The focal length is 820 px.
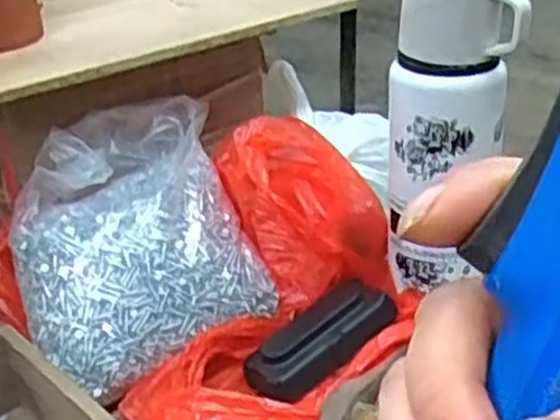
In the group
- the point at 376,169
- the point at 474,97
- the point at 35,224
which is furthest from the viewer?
the point at 376,169

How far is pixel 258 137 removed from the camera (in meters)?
0.534

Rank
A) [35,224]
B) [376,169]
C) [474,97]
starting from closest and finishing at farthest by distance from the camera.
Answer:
[474,97] → [35,224] → [376,169]

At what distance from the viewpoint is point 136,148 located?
1.940 ft

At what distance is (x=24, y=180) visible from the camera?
1.904ft

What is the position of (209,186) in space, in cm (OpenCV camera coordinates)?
(-5.1, -1.7, 59.0)

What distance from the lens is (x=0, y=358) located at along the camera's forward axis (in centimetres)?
50.2

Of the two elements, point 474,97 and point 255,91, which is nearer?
point 474,97

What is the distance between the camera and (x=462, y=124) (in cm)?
50.2

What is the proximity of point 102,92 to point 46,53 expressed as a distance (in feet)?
0.212

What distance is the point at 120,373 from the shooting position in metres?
0.528

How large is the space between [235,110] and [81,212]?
0.170 meters

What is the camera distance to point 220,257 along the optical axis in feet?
1.849

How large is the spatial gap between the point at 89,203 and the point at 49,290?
0.227 feet

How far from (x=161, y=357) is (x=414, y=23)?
269 millimetres

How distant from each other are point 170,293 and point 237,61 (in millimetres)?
206

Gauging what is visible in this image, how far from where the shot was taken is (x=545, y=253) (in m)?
0.148

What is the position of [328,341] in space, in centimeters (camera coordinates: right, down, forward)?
(3.2, 8.8, 54.3)

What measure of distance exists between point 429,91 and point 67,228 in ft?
0.827

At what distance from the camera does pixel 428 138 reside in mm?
512

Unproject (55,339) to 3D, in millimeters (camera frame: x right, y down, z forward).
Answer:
(-143, 83, 525)

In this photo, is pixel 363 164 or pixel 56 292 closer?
pixel 56 292

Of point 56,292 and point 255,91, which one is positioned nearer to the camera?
point 56,292
